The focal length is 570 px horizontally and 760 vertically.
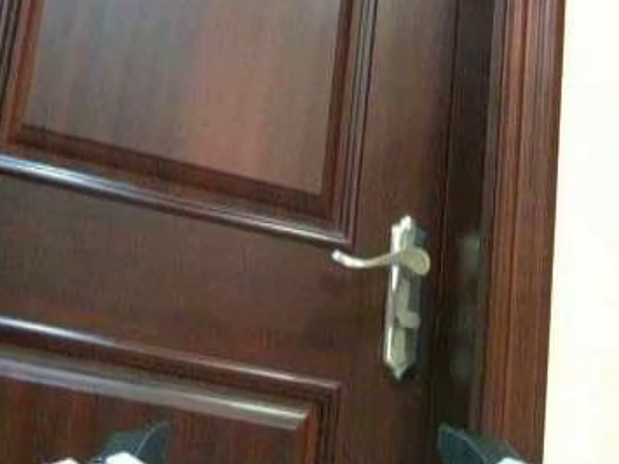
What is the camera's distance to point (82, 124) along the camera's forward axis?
2.116 feet

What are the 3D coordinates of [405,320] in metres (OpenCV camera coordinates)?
(0.115, 0.080, 0.688)

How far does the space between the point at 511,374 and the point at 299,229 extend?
0.267m

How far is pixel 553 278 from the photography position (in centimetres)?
61.6

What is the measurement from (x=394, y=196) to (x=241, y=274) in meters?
0.209

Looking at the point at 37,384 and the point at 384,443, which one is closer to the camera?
the point at 37,384

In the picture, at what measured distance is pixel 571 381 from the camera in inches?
24.84

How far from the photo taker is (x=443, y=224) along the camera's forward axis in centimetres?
72.0

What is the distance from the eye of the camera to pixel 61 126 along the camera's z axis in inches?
25.18

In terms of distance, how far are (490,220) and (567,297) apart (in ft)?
0.360

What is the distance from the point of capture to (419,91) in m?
0.745

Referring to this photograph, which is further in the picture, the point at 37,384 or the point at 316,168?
the point at 316,168

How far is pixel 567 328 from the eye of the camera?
0.638 m

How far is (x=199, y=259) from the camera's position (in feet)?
2.155

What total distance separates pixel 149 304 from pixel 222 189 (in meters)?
0.133

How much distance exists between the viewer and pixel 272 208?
2.245 ft

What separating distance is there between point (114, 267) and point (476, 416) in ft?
1.367

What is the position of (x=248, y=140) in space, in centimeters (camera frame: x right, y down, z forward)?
(-7.5, -8.4, 68.8)

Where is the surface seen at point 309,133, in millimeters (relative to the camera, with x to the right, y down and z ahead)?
(-1, -92, 707)

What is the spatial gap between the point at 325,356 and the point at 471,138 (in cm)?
26.4
